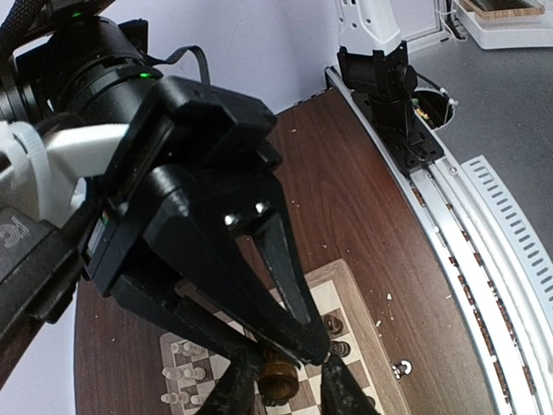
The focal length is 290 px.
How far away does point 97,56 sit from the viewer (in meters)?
0.100

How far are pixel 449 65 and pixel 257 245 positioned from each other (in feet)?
1.706

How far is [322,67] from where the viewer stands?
1.797 ft

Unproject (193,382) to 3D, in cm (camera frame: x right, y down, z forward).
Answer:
(-11.8, 21.5, 32.2)

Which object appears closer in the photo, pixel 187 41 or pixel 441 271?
pixel 441 271

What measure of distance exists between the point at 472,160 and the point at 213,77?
463 millimetres

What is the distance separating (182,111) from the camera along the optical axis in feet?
0.240

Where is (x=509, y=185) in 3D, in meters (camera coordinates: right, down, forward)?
(0.288, -0.039, 0.297)

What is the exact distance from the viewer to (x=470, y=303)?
26.7 cm

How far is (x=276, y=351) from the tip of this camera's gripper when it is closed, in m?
0.008

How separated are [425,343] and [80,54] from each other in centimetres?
36.6

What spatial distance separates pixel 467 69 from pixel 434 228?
32.1cm

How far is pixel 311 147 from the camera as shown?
1.515 ft

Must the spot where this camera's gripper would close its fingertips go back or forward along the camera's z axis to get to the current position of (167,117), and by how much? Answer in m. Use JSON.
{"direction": "back", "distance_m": 0.018}

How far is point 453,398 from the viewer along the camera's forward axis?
227 millimetres

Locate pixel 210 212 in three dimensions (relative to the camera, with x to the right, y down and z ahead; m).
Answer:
(-0.022, -0.001, 0.084)

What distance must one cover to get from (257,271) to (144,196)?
1.063ft

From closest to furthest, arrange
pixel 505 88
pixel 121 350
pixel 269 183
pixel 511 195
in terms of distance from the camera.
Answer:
pixel 269 183
pixel 511 195
pixel 505 88
pixel 121 350

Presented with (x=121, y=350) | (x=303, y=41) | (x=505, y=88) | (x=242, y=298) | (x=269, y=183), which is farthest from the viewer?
(x=303, y=41)

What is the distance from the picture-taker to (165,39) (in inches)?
16.60

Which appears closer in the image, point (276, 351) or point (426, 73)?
point (276, 351)

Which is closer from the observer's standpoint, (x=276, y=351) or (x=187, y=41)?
(x=276, y=351)

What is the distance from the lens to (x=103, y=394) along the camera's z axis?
393 millimetres

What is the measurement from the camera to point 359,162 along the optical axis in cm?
41.2

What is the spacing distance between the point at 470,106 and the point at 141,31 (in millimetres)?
447

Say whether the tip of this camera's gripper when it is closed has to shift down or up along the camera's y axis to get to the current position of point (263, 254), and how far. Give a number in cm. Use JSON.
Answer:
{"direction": "up", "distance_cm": 3.7}

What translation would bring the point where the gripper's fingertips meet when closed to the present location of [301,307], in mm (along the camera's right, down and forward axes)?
(6, -16, 19)
